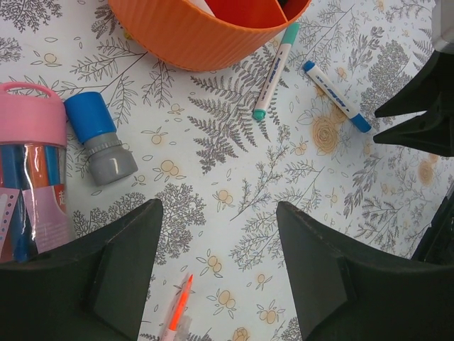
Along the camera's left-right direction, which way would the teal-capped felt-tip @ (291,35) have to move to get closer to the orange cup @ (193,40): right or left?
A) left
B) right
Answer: A) left
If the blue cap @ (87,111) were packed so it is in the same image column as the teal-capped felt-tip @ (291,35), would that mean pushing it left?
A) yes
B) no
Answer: B) no
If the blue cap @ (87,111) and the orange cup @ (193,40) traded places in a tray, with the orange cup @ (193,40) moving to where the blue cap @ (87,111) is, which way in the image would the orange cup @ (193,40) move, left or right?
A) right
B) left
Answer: B) left
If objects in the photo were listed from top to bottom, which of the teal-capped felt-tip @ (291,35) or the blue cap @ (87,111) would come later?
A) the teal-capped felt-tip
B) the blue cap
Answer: B) the blue cap
